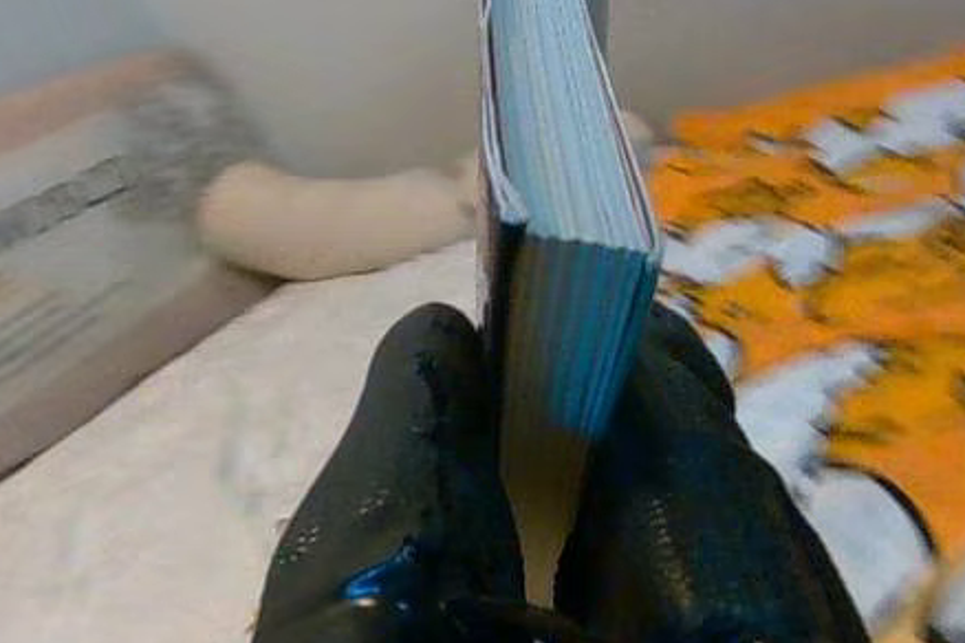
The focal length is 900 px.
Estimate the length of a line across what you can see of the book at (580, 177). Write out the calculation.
Actual size: about 1.2 cm
Opposite edges: (483, 179), (640, 176)
Size in the image = sqrt((640 - 483)^2 + (179 - 176)^2) = 157 px
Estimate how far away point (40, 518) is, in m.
0.947
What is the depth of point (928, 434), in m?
0.465
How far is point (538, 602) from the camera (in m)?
0.078
